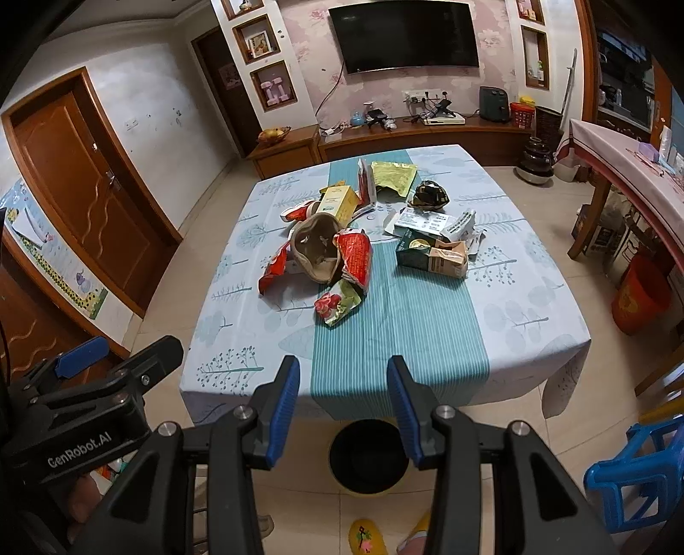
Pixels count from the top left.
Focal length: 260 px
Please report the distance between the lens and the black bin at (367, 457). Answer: 67.8 cm
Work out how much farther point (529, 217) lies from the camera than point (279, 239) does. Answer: 76.7 cm
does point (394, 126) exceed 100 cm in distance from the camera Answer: yes
